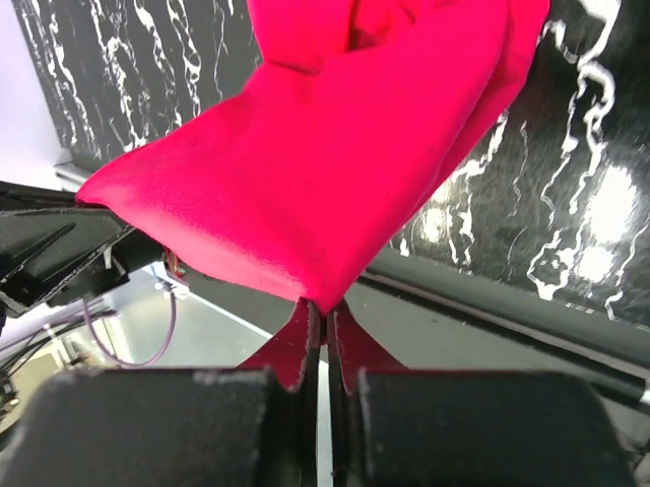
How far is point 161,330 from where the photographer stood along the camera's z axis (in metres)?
0.691

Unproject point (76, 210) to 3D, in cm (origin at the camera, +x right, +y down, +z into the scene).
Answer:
(-14.2, -2.1, 22.1)

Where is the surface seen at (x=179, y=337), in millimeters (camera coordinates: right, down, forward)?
(-248, 148, 655)

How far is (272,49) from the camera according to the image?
298 millimetres

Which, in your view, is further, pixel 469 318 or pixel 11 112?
pixel 11 112

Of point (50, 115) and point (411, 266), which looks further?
point (50, 115)

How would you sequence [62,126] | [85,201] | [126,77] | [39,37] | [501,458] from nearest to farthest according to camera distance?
[501,458], [85,201], [126,77], [39,37], [62,126]

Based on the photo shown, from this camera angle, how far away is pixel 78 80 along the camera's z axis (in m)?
0.524

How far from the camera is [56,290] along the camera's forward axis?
0.778ft

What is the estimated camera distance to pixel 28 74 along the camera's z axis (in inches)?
23.94

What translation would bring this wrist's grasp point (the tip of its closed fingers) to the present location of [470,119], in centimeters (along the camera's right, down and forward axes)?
(7.6, -8.7, 5.8)

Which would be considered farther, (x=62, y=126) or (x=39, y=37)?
(x=62, y=126)

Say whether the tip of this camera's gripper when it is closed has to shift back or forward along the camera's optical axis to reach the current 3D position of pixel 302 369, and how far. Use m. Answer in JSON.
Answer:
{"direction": "back", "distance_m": 0.073}

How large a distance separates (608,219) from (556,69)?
89 millimetres

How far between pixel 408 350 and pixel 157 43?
1.273 feet

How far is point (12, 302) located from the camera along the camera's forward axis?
0.715ft

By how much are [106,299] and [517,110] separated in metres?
0.814

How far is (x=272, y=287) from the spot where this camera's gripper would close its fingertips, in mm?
20

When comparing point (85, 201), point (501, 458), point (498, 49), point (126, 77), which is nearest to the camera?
point (501, 458)

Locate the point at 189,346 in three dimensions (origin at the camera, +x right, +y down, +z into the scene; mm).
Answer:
(-228, 161, 648)

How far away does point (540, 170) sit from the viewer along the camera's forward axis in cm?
23.6

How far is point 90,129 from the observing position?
55.9 centimetres

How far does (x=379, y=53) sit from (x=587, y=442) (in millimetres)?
255

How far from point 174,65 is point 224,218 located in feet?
0.996

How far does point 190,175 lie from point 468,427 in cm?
19.4

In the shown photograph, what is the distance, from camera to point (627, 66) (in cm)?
19.4

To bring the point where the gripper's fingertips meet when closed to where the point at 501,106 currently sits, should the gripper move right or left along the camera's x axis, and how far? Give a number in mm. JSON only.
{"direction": "right", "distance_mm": 94}
